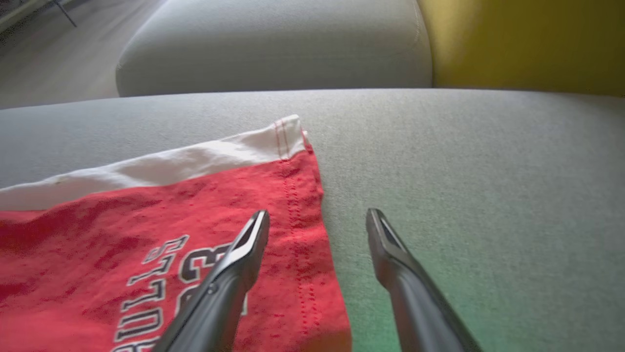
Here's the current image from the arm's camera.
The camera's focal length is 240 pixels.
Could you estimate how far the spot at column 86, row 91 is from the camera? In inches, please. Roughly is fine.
about 48 in
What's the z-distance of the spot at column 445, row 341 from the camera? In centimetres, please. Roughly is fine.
about 5 cm
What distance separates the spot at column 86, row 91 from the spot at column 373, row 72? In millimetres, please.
about 1586 mm
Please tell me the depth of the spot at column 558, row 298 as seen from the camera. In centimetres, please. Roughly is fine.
about 11 cm
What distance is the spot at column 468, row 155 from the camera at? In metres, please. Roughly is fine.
about 0.16 m
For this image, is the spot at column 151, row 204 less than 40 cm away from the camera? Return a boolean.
true
